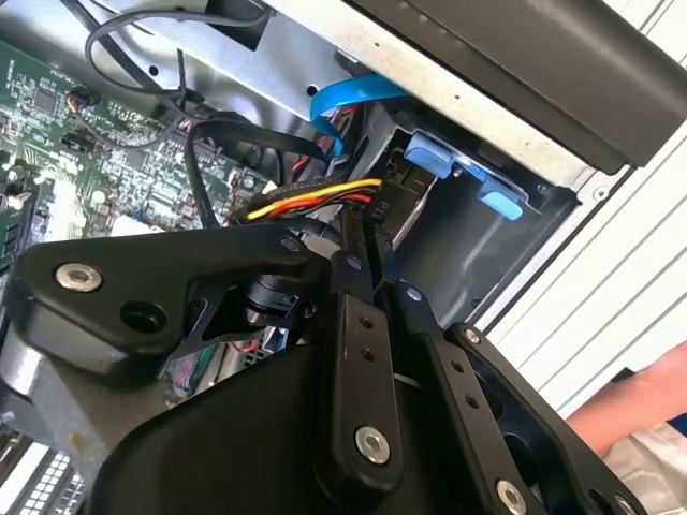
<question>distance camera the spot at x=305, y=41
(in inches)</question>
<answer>Close to 7.1 inches.</answer>
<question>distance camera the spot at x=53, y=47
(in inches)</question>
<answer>Close to 10.3 inches.</answer>
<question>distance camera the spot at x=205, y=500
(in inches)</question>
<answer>Close to 2.2 inches.</answer>
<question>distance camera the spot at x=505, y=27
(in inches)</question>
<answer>Close to 4.6 inches.</answer>
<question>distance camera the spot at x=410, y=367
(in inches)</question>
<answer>Close to 4.0 inches.</answer>
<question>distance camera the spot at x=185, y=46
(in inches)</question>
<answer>Close to 7.1 inches.</answer>
